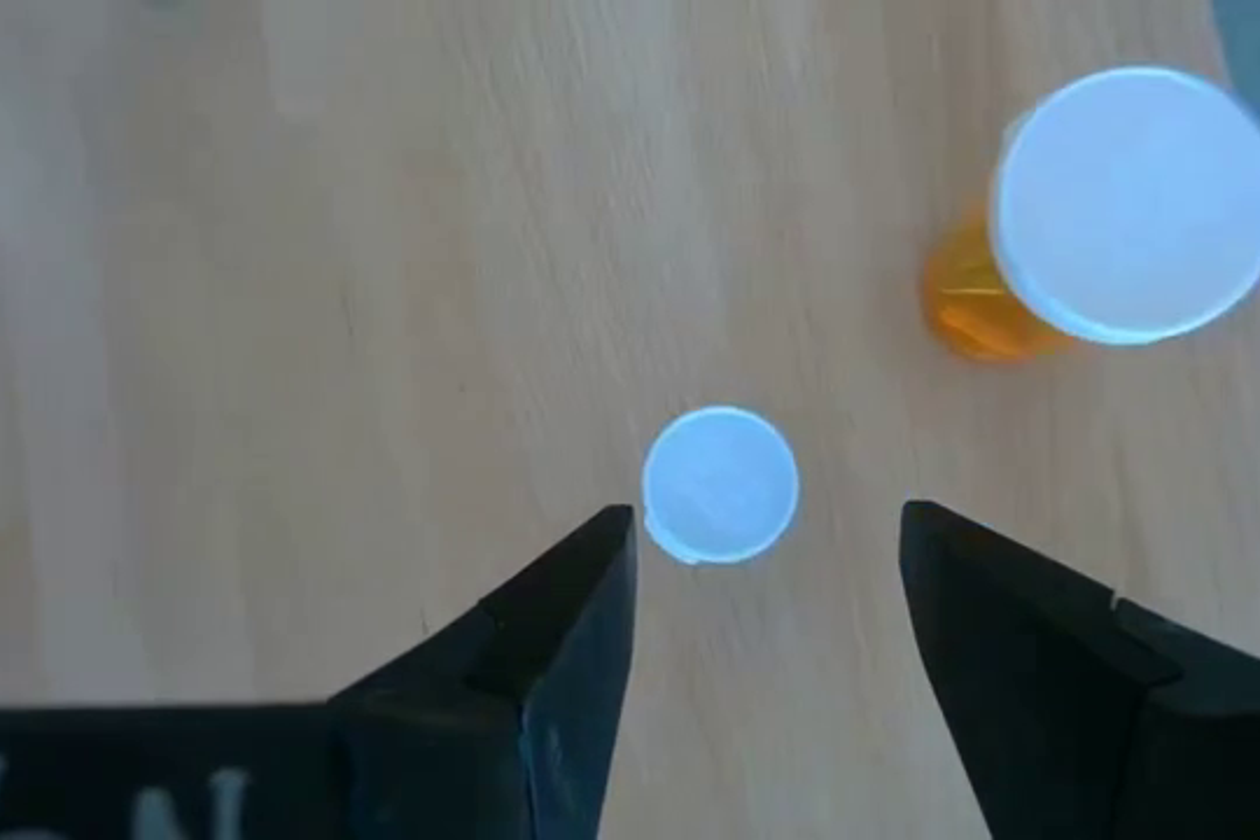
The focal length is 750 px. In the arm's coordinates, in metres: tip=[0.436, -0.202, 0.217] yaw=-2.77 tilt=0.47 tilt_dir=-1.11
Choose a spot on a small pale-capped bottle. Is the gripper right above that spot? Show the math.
Small pale-capped bottle: pixel (719, 486)
Going straight down, the gripper lands at: (762, 539)
Error right in the picture ≈ -0.007 m
Error up in the picture ≈ 0.008 m
Picture right, in the arm's axes = (cos(yaw), sin(yaw)) = (cos(-2.77), sin(-2.77)) = (-0.932, -0.363)
Picture up, in the arm's axes = (-sin(yaw), cos(yaw)) = (0.363, -0.932)
Move = error right · picture right + error up · picture up = -0.007 · (-0.932, -0.363) + 0.008 · (0.363, -0.932) = (0.009, -0.005) m
Goal = tip + move = (0.436, -0.202) + (0.009, -0.005) = (0.445, -0.207) m
Length of the move = √(0.009² + (-0.005)²) = 0.010 m
Lined up (within 0.02 m)? 0.010 < 0.02, so yes
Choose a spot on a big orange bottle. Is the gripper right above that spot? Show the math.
Big orange bottle: pixel (1132, 215)
Going straight down, the gripper lands at: (762, 539)
Error right in the picture ≈ 0.057 m
Error up in the picture ≈ 0.050 m
Picture right, in the arm's axes = (cos(yaw), sin(yaw)) = (cos(-2.77), sin(-2.77)) = (-0.932, -0.363)
Picture up, in the arm's axes = (-sin(yaw), cos(yaw)) = (0.363, -0.932)
Move = error right · picture right + error up · picture up = 0.057 · (-0.932, -0.363) + 0.050 · (0.363, -0.932) = (-0.035, -0.067) m
Goal = tip + move = (0.436, -0.202) + (-0.035, -0.067) = (0.401, -0.269) m
Length of the move = √((-0.035)² + (-0.067)²) = 0.076 m
Lined up (within 0.02 m)? 0.076 ≥ 0.02, so no
